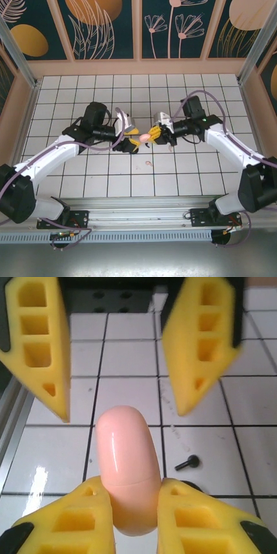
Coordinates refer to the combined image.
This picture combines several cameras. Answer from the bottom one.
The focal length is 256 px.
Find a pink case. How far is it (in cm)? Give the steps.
Position in the image: (126, 463)
Endpoints: (116, 406), (142, 535)
Size in pixels = √((142 - 116)² + (535 - 406)²) = 132 px
Actual size ≈ 4.5 cm
Distance from the camera = focal length · actual size / size in pixels = 256 · 4.5 / 132 = 8.7 cm
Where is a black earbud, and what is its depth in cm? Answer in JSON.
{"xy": [187, 463], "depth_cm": 31.6}
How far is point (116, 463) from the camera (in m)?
0.081
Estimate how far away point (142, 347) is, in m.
0.476
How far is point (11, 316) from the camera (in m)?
0.099
